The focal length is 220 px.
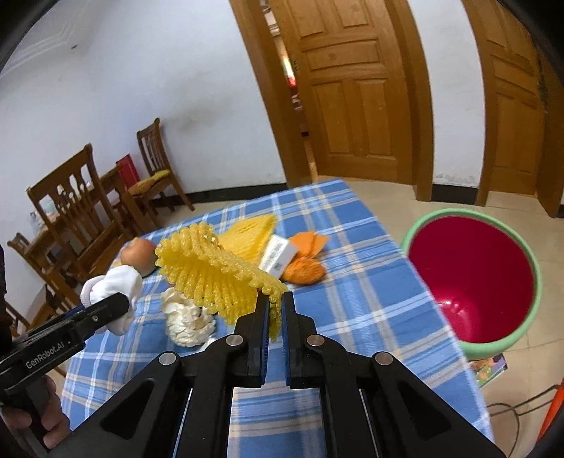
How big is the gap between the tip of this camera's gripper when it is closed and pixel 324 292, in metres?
0.114

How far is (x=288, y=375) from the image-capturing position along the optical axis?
66mm

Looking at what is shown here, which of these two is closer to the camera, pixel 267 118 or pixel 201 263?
pixel 201 263

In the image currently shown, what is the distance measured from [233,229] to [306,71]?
4.941ft

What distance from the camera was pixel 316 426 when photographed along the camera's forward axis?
12.5cm

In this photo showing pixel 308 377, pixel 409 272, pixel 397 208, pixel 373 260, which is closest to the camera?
pixel 308 377

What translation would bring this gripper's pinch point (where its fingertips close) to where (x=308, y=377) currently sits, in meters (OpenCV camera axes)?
(0.009, 0.010, -0.066)

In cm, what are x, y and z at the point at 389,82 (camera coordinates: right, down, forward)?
(68.9, -97.3, 93.5)

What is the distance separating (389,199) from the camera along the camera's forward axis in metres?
1.264

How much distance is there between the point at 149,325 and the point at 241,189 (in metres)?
1.544

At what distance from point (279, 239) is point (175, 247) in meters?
0.142

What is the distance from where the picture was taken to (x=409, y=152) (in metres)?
1.173

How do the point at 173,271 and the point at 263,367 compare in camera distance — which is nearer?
the point at 263,367

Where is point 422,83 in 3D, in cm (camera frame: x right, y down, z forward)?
(74.8, -81.0, 70.2)

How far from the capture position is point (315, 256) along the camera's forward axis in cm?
27.8

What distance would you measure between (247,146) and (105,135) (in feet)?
6.225

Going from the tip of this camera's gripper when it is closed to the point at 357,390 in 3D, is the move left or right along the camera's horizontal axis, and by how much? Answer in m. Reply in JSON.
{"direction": "right", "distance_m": 0.022}

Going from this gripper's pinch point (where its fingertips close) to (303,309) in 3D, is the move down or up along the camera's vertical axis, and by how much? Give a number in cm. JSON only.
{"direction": "down", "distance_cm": 3.6}

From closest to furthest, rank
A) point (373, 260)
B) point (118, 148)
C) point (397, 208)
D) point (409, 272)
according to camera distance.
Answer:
point (409, 272) < point (373, 260) < point (397, 208) < point (118, 148)

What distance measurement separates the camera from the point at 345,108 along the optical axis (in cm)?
124.3

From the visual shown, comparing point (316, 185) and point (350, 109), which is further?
point (350, 109)

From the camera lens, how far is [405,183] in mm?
1326

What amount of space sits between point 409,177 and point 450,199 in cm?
34.3

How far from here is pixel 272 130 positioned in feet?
4.130

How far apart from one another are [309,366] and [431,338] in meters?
0.162

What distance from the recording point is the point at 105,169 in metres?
2.112

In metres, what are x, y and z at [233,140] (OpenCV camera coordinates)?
(-0.315, -0.716, 1.421)
